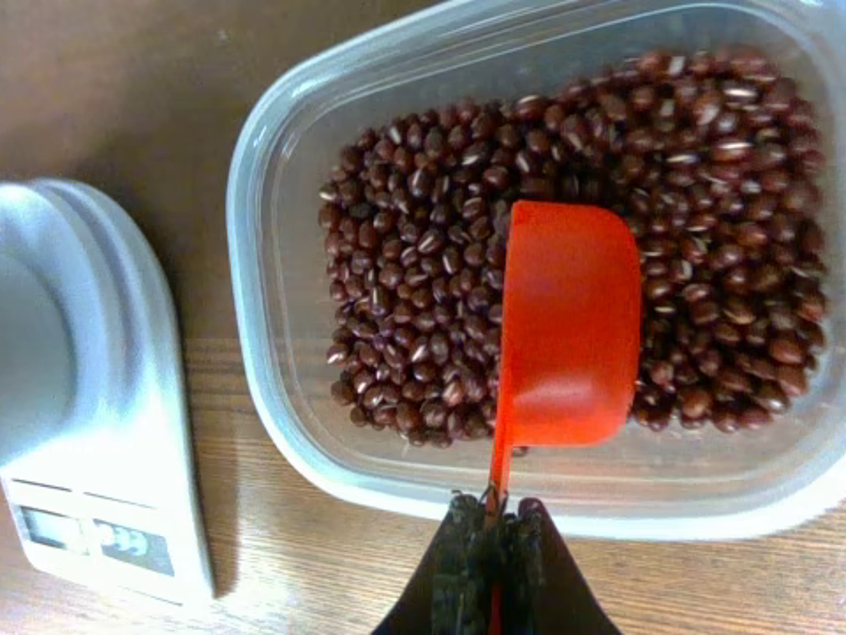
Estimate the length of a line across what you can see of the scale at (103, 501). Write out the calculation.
Actual size ~ 21.5 cm
Opposite edges: (46, 180), (124, 587)
Size in pixels = sqrt((124 - 46)**2 + (587 - 180)**2) = 414 px
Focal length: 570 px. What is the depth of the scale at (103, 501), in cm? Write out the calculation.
Depth = focal length * actual size / size in pixels = 570 * 21.5 / 414 = 29.6 cm
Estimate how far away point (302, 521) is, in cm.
26.4
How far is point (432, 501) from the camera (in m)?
0.143
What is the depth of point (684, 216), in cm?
13.8
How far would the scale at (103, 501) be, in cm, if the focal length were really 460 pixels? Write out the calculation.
Depth = focal length * actual size / size in pixels = 460 * 21.5 / 414 = 23.9 cm
